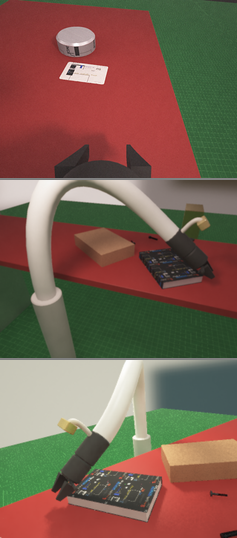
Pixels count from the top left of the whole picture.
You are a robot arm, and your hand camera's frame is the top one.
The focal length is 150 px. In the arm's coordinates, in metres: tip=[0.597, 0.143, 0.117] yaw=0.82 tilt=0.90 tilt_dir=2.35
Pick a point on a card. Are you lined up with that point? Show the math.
Card: pixel (84, 73)
Going straight down, the gripper lands at: (107, 161)
Error right in the picture ≈ -0.054 m
Error up in the picture ≈ 0.165 m
Picture right, in the arm's axes = (cos(yaw), sin(yaw)) = (cos(0.82), sin(0.82)) = (0.682, 0.731)
Picture up, in the arm's axes = (-sin(yaw), cos(yaw)) = (-0.731, 0.682)
Move = error right × picture right + error up × picture up = -0.054 × (0.682, 0.731) + 0.165 × (-0.731, 0.682) = (-0.157, 0.073) m
New position = tip + move = (0.597, 0.143) + (-0.157, 0.073) = (0.440, 0.216) m
Distance to move = √((-0.157)² + 0.073²) = 0.173 m
Lined up (within 0.02 m)? 0.173 ≥ 0.02, so no
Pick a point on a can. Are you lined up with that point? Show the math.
Can: pixel (76, 41)
Going straight down, the gripper lands at: (107, 161)
Error right in the picture ≈ -0.078 m
Error up in the picture ≈ 0.224 m
Picture right, in the arm's axes = (cos(yaw), sin(yaw)) = (cos(0.82), sin(0.82)) = (0.682, 0.731)
Picture up, in the arm's axes = (-sin(yaw), cos(yaw)) = (-0.731, 0.682)
Move = error right × picture right + error up × picture up = -0.078 × (0.682, 0.731) + 0.224 × (-0.731, 0.682) = (-0.217, 0.096) m
New position = tip + move = (0.597, 0.143) + (-0.217, 0.096) = (0.380, 0.239) m
Distance to move = √((-0.217)² + 0.096²) = 0.237 m
Lined up (within 0.02 m)? 0.237 ≥ 0.02, so no
